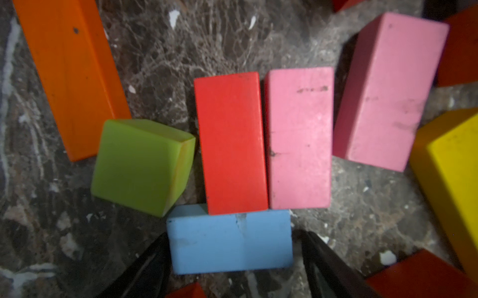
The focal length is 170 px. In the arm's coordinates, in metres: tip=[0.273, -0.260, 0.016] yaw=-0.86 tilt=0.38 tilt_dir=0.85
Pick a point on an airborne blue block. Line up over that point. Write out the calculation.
Airborne blue block: pixel (241, 241)
Going straight down, the gripper lands at: (235, 238)
Offset right in the picture ≈ 0.004 m
Offset up in the picture ≈ 0.007 m
Picture right, in the arm's axes = (cos(yaw), sin(yaw)) = (cos(-0.86), sin(-0.86)) = (0.652, -0.758)
Picture up, in the arm's axes = (-sin(yaw), cos(yaw)) = (0.758, 0.652)
Move = offset right × picture right + offset up × picture up = 0.004 × (0.652, -0.758) + 0.007 × (0.758, 0.652) = (0.008, 0.002) m
New position = tip + move = (0.273, -0.260) + (0.008, 0.002) = (0.281, -0.258) m
Length of the move = √(0.008² + 0.002²) = 0.008 m
Lined up already (within 0.02 m)? 0.008 < 0.02, so yes
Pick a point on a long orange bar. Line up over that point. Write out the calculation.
Long orange bar: pixel (62, 26)
Going straight down, the gripper lands at: (235, 238)
Offset right in the picture ≈ -0.075 m
Offset up in the picture ≈ 0.101 m
Picture right, in the arm's axes = (cos(yaw), sin(yaw)) = (cos(-0.86), sin(-0.86)) = (0.652, -0.758)
Picture up, in the arm's axes = (-sin(yaw), cos(yaw)) = (0.758, 0.652)
Move = offset right × picture right + offset up × picture up = -0.075 × (0.652, -0.758) + 0.101 × (0.758, 0.652) = (0.028, 0.123) m
New position = tip + move = (0.273, -0.260) + (0.028, 0.123) = (0.301, -0.137) m
Length of the move = √(0.028² + 0.123²) = 0.126 m
Lined up already (within 0.02 m)? 0.126 ≥ 0.02, so no
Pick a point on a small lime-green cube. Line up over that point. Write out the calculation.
Small lime-green cube: pixel (143, 165)
Going straight down, the gripper lands at: (235, 238)
Offset right in the picture ≈ -0.033 m
Offset up in the picture ≈ 0.046 m
Picture right, in the arm's axes = (cos(yaw), sin(yaw)) = (cos(-0.86), sin(-0.86)) = (0.652, -0.758)
Picture up, in the arm's axes = (-sin(yaw), cos(yaw)) = (0.758, 0.652)
Move = offset right × picture right + offset up × picture up = -0.033 × (0.652, -0.758) + 0.046 × (0.758, 0.652) = (0.013, 0.055) m
New position = tip + move = (0.273, -0.260) + (0.013, 0.055) = (0.286, -0.205) m
Length of the move = √(0.013² + 0.055²) = 0.057 m
Lined up already (within 0.02 m)? 0.057 ≥ 0.02, so no
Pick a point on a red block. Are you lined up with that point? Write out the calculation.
Red block: pixel (228, 95)
Going straight down, the gripper lands at: (235, 238)
Offset right in the picture ≈ -0.002 m
Offset up in the picture ≈ 0.073 m
Picture right, in the arm's axes = (cos(yaw), sin(yaw)) = (cos(-0.86), sin(-0.86)) = (0.652, -0.758)
Picture up, in the arm's axes = (-sin(yaw), cos(yaw)) = (0.758, 0.652)
Move = offset right × picture right + offset up × picture up = -0.002 × (0.652, -0.758) + 0.073 × (0.758, 0.652) = (0.054, 0.049) m
New position = tip + move = (0.273, -0.260) + (0.054, 0.049) = (0.327, -0.211) m
Length of the move = √(0.054² + 0.049²) = 0.073 m
Lined up (within 0.02 m)? 0.073 ≥ 0.02, so no
